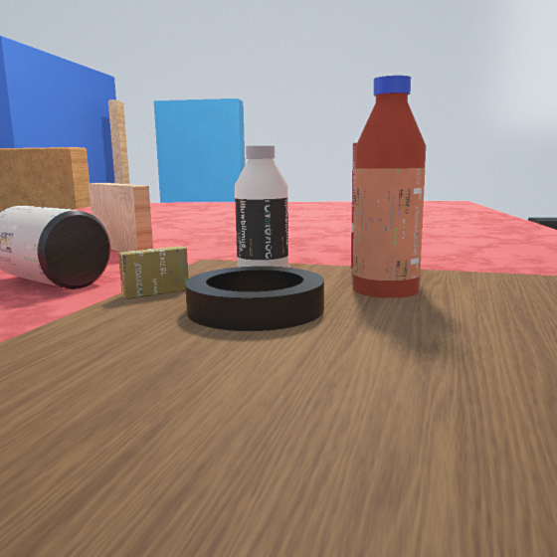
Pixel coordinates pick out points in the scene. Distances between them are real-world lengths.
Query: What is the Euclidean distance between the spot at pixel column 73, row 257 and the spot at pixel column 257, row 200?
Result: 18.2 cm
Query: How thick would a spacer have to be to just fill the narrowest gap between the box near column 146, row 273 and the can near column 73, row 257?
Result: 6.0 cm
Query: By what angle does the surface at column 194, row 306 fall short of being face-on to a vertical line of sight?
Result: 90 deg
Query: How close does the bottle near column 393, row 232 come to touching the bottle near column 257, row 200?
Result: 9.3 cm
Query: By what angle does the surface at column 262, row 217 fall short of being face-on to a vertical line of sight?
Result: 90 deg
